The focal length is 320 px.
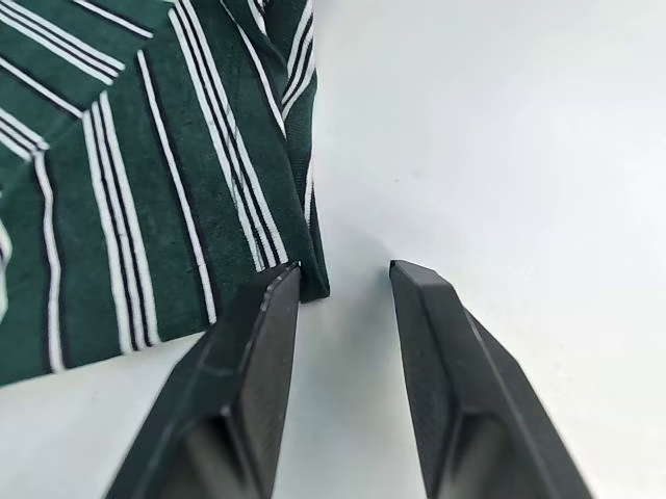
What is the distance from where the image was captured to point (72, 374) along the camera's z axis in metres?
0.101

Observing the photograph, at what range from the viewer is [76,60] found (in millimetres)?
124

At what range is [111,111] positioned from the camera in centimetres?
11.9

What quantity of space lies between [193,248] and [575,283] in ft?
0.413

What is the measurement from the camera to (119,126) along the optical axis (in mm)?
117

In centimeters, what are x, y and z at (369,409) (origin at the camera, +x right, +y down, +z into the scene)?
(1.0, 4.3, 9.3)

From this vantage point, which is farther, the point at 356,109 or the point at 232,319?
the point at 356,109

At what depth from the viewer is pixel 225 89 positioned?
0.116 metres

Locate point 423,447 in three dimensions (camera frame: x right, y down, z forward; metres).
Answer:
(0.018, 0.039, 0.068)

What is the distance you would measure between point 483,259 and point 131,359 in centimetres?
11.9

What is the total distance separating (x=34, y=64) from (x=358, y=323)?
16.6 centimetres

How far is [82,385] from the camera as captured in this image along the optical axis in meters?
0.101

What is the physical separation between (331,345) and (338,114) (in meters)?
0.082

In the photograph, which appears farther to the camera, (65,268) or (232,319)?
(65,268)

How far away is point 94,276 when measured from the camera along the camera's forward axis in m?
0.104

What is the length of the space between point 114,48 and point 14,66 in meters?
0.045

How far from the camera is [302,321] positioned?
0.337ft

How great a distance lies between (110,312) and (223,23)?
0.113 m

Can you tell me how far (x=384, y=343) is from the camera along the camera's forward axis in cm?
10.0

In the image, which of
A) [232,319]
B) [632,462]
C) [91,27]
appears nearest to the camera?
[232,319]

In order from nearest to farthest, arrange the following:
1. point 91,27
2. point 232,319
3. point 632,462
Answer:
1. point 232,319
2. point 632,462
3. point 91,27

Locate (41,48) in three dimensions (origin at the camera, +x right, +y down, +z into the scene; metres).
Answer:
(-0.122, -0.089, 0.126)

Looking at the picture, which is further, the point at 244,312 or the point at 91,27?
the point at 91,27
